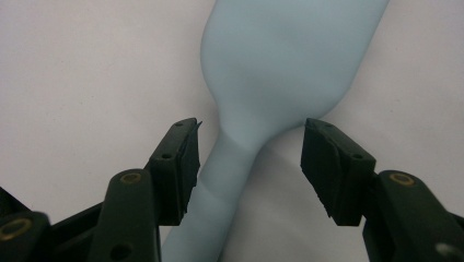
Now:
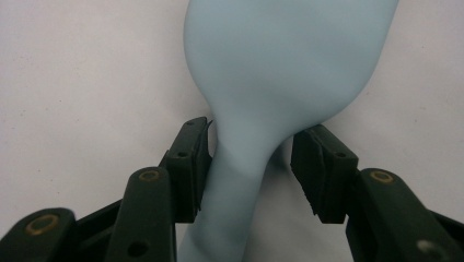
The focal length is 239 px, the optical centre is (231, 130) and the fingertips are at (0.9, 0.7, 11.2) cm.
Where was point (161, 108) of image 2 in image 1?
[174, 102]
